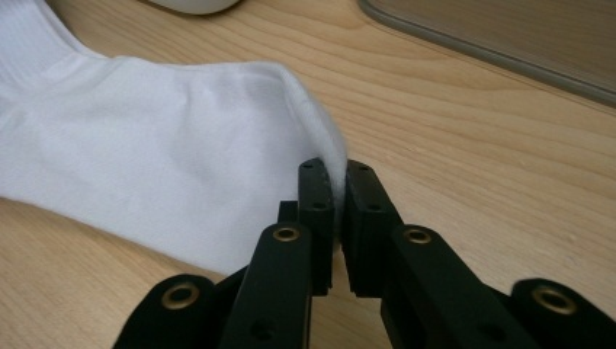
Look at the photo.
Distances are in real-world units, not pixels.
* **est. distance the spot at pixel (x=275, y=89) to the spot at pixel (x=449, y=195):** 4 inches
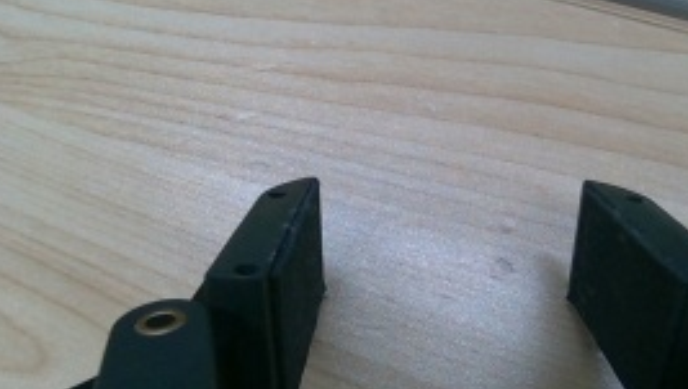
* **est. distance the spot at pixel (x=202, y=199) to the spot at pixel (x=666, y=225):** 4 inches
